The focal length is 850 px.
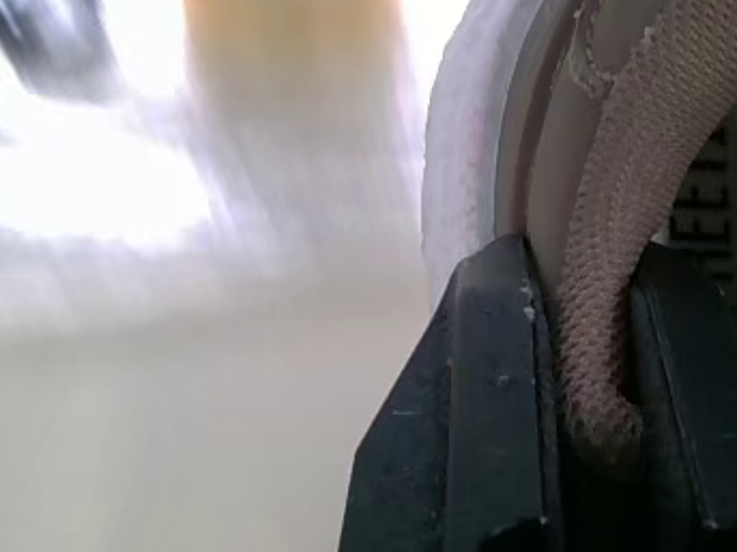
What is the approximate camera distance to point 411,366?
7.1 cm

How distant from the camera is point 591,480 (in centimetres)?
7.0

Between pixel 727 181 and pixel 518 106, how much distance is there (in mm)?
37

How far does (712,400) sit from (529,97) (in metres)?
0.04

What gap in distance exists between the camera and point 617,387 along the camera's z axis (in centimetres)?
7.2

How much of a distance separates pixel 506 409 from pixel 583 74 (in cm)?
3.0

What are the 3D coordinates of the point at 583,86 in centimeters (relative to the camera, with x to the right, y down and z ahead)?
(1.9, -1.6, 7.1)

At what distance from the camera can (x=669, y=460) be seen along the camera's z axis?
6.2 centimetres

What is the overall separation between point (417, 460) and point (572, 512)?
1.6 cm

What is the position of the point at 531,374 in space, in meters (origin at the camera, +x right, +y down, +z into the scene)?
(0.013, 0.008, 0.067)

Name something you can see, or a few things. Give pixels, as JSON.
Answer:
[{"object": "tape roll", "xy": [280, 5]}]

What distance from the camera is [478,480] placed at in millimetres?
61

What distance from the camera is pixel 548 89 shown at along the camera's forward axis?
0.267ft

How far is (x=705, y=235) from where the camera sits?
0.11m

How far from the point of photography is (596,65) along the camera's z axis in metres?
0.07
